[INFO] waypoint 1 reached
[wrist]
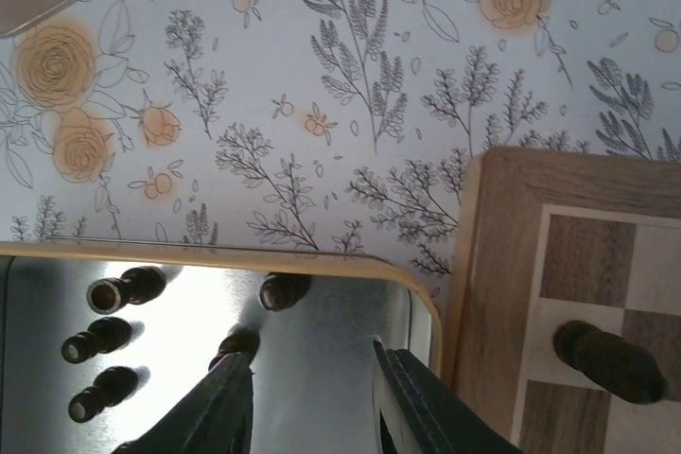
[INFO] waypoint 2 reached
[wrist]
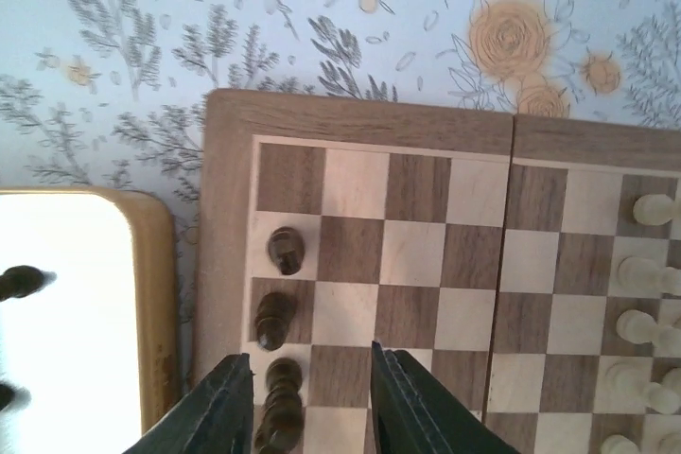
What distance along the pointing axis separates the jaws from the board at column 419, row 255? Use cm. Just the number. 9.9
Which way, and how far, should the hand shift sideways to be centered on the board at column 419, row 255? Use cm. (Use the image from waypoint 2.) right: 4.6
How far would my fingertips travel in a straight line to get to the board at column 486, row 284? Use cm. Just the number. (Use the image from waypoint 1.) 8.3
